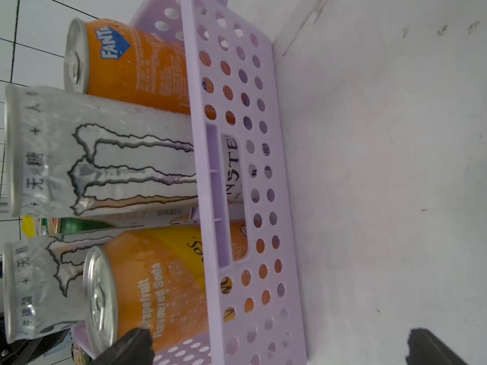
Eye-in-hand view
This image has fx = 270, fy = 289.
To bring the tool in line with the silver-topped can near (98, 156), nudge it left.
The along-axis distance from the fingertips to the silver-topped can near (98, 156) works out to fifty-eight millimetres.
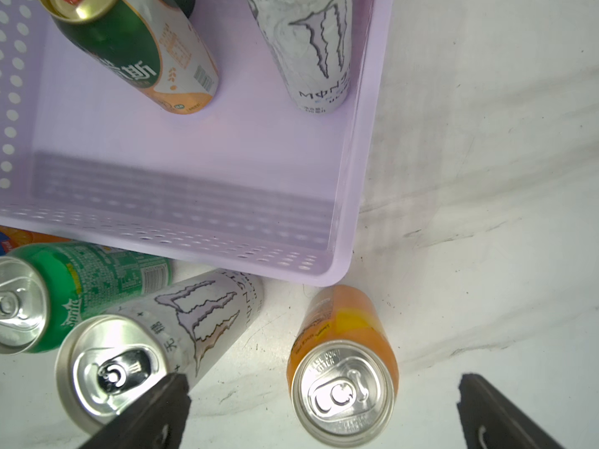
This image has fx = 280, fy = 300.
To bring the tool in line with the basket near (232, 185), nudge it left.
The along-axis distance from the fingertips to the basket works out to one hundred ninety-two millimetres.
